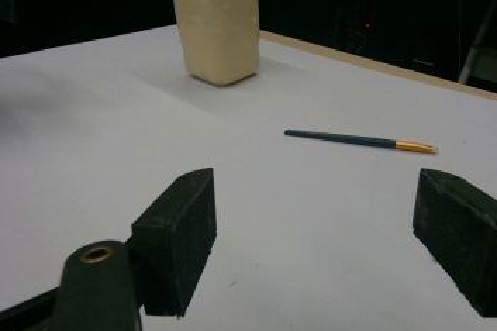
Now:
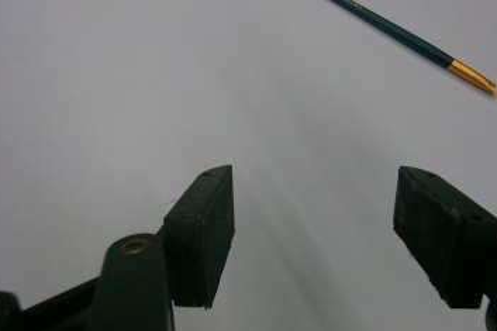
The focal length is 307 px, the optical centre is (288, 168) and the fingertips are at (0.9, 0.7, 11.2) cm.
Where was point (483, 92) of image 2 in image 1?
[426, 152]
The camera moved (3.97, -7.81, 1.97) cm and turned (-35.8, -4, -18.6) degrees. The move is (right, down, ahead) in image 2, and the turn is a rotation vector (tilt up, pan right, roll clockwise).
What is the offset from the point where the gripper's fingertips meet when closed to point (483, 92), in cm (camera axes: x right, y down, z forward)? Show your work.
In image 1: (426, 152)
Lens distortion: small
Without the rotation = (426, 152) rotated by (35.8, 4, 18.6) degrees = (520, -9)
Parallax in y = -9 - 92 = -101 px
Pixels from centre = -9 - 168 = -177 px
Depth = (focal length * move down - pixels from centre * move ahead) / parallax = (307 * (-7.81) - (-177) * 1.97) / (-101) = (-2397.67 - (-348.69)) / (-101) = -2048.98 / (-101) = 20.3 cm
Right of the camera ≈ 13.1 cm
Down from the camera ≈ -5.1 cm
From the fingertips = (right, down, depth) - fingertips = (13.1, -5.1, 20.3) - (0.9, 0.7, 11.2) = (12.2, -5.8, 9.1) cm
Between the fingers? no
